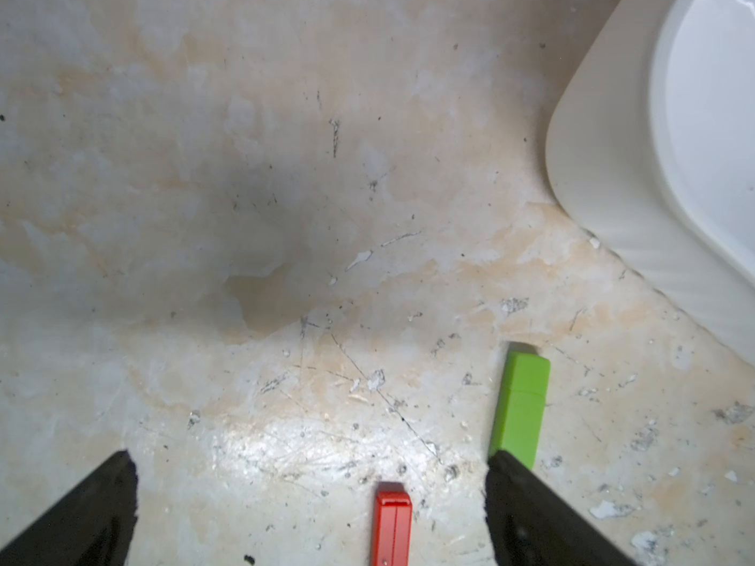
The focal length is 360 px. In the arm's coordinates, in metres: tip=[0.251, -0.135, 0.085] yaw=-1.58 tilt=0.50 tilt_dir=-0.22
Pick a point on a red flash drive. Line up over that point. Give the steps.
Red flash drive: at (393, 511)
Where the gripper would land: (307, 380)
Offset right in the picture ≈ 0.041 m
Offset up in the picture ≈ -0.058 m
Picture right, in the arm's axes = (cos(yaw), sin(yaw)) = (cos(-1.58), sin(-1.58)) = (-0.009, -1.000)
Picture up, in the arm's axes = (-sin(yaw), cos(yaw)) = (1.000, -0.009)
Move = offset right · picture right + offset up · picture up = 0.041 · (-0.009, -1.000) + (-0.058) · (1.000, -0.009) = (-0.058, -0.040) m
Target = tip + move = (0.251, -0.135) + (-0.058, -0.040) = (0.193, -0.175) m
Length of the move = √((-0.058)² + (-0.040)²) = 0.070 m
Lined up before the move (within 0.02 m)? 0.070 ≥ 0.02, so no
